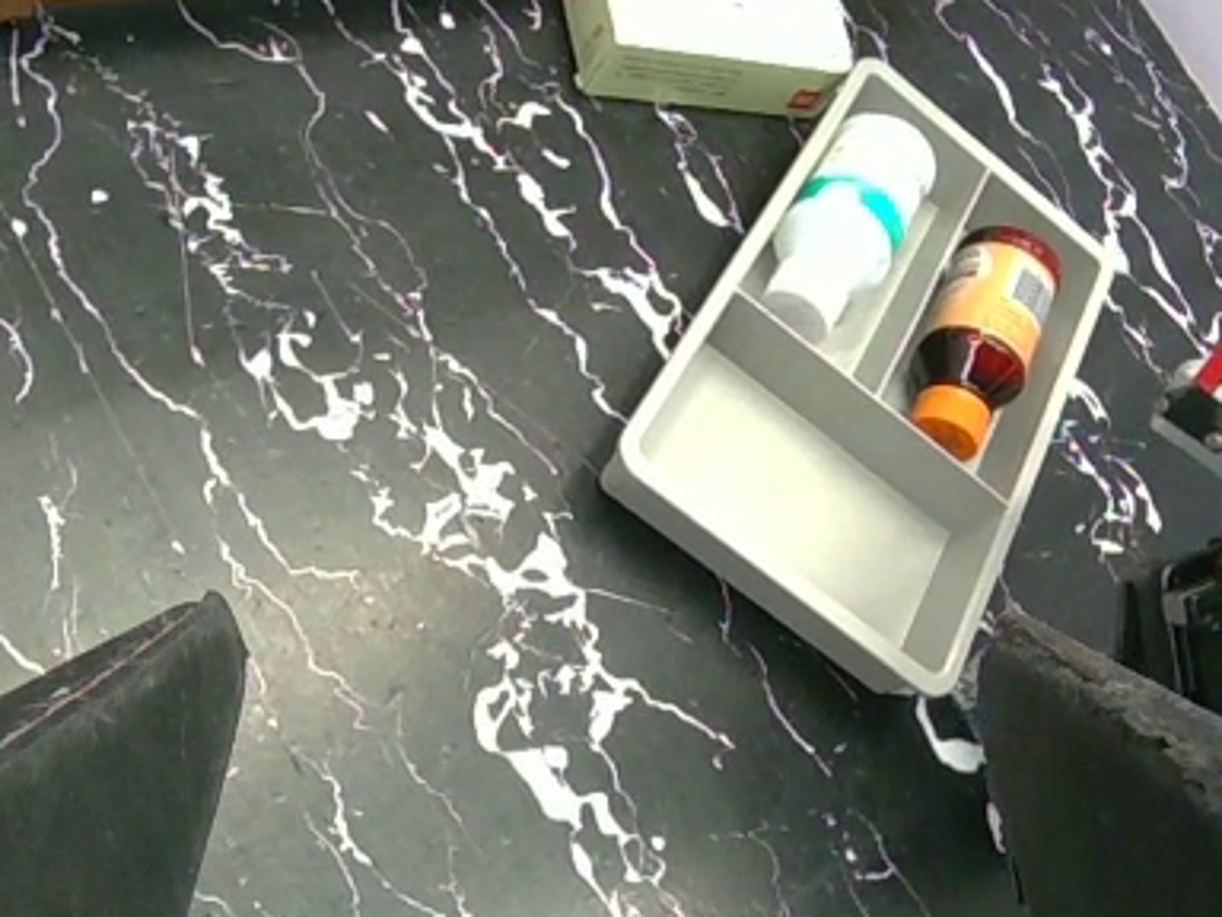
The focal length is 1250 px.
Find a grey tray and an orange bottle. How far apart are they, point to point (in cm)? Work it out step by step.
Grey tray: at (771, 450), depth: about 46.8 cm
Orange bottle: at (981, 329), depth: about 47.7 cm
Gap in the image plane: about 9.4 cm
Depth gap = 47.7 - 46.8 = 0.9 cm
Straight-line distance = sqrt(gap in the image plane^2 + depth gap^2) = sqrt(9.4^2 + 0.9^2) = 9.4 cm
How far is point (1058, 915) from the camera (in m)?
0.121
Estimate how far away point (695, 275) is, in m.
0.483
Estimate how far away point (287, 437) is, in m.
0.393
